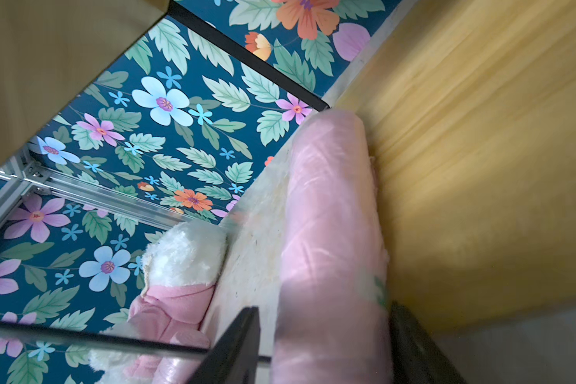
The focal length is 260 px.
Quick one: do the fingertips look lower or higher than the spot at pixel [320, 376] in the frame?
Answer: higher
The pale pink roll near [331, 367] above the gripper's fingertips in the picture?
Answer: no
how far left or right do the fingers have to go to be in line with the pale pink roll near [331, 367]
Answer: 0.4 cm right
